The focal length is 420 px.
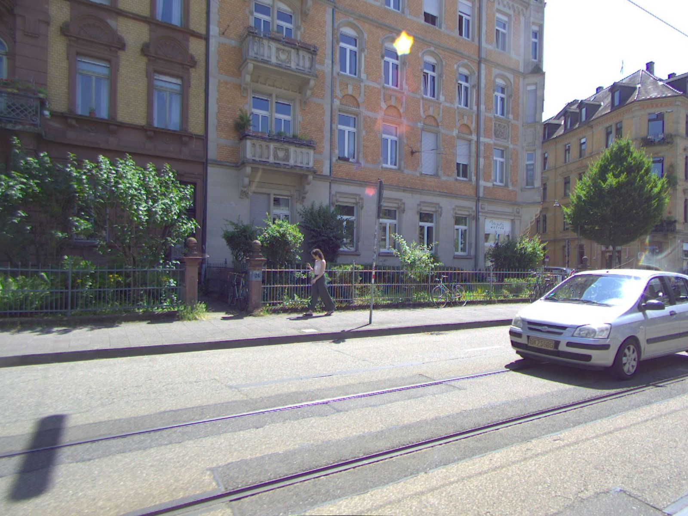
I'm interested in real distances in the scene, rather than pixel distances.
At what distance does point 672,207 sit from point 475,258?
24071 millimetres

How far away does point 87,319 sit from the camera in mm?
9010

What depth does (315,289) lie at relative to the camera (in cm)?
1148

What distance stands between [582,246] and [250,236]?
131 ft

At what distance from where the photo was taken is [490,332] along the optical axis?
31.1 ft

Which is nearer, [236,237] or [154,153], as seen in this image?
[236,237]

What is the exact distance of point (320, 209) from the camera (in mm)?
17893

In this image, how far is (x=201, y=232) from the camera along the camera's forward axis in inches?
637

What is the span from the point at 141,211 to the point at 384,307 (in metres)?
6.91

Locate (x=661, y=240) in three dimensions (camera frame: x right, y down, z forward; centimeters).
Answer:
(2719, -144, 3608)

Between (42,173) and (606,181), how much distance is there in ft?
89.4

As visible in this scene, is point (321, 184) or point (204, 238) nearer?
point (204, 238)

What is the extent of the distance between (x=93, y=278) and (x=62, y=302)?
2.47 ft

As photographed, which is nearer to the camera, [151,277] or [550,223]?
[151,277]

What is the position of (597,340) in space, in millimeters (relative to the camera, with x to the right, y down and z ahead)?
(3663, 1152, 6092)

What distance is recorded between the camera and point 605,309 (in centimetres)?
642

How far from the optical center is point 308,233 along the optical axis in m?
17.7

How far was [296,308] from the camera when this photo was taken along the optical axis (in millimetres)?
11516

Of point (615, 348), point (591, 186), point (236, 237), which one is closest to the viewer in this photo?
point (615, 348)

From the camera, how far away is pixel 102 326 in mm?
8357

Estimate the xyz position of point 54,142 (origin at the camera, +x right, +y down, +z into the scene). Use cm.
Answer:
(-944, -363, 1393)

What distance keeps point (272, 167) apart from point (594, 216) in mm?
19742

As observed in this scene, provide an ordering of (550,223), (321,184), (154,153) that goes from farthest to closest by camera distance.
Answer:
(550,223), (321,184), (154,153)
